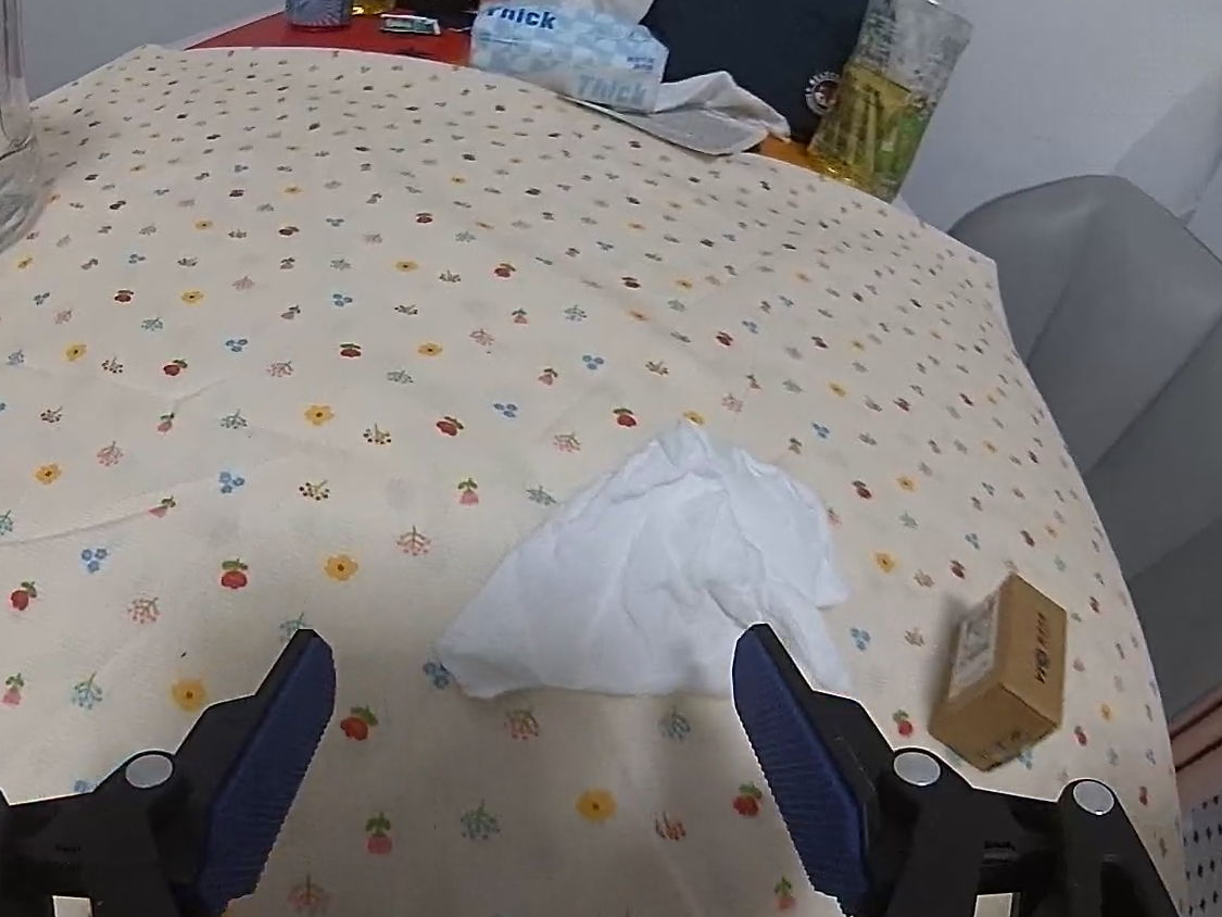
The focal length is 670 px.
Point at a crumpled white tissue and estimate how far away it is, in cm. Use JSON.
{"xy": [662, 574], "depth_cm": 15.2}
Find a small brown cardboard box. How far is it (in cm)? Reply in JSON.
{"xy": [1004, 671], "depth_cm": 13.2}
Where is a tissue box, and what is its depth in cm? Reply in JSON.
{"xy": [564, 47], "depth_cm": 40.0}
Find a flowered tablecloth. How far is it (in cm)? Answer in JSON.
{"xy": [314, 291], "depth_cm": 22.2}
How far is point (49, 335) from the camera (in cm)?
18.2
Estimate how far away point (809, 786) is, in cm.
7.9
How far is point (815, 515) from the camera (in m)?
0.177
